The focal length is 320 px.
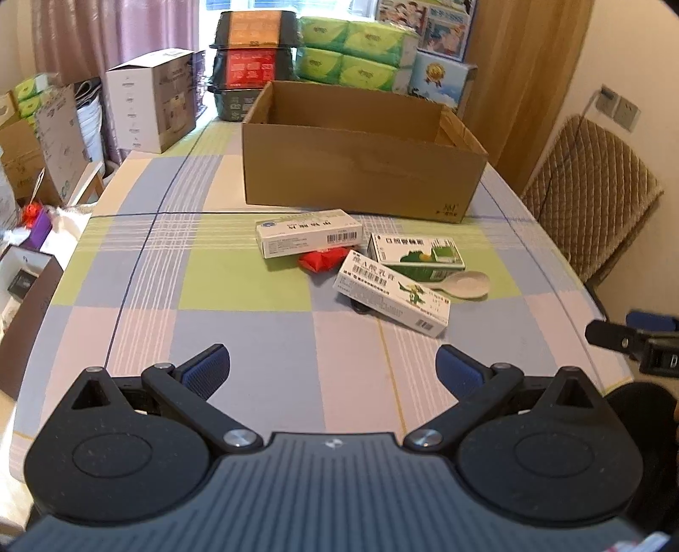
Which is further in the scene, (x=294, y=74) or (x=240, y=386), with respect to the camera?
(x=294, y=74)

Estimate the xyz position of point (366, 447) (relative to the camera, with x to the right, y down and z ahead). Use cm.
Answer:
(0.7, 3.6, 5.7)

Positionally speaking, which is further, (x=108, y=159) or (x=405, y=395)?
(x=108, y=159)

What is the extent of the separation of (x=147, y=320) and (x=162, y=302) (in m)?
0.028

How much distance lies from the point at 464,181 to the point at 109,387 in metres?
0.457

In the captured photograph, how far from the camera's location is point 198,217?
41.7 centimetres

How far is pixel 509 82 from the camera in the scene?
0.733 metres

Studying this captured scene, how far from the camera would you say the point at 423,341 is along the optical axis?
0.323 metres

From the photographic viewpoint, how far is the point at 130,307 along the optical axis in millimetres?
302

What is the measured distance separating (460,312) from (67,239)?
101.1 centimetres

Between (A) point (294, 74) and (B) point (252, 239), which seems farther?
(A) point (294, 74)

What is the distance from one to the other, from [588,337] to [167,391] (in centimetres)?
25.8

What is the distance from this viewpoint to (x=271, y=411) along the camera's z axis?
255 mm

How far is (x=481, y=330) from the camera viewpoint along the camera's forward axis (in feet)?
1.118

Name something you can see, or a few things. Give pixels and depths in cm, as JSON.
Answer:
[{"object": "tabletop", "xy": [238, 323], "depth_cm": 31.3}, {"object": "barcode", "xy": [342, 237], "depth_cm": 37.3}, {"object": "open cardboard box", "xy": [361, 170], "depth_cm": 40.6}, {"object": "red glossy packet", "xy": [323, 260], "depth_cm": 35.5}, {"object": "cream spoon", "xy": [467, 283], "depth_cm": 37.3}]

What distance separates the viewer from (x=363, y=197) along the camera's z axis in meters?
0.441

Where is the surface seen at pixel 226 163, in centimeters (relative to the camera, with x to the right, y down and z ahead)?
(-18.9, -18.8, 51.6)

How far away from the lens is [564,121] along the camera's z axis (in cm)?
75.1
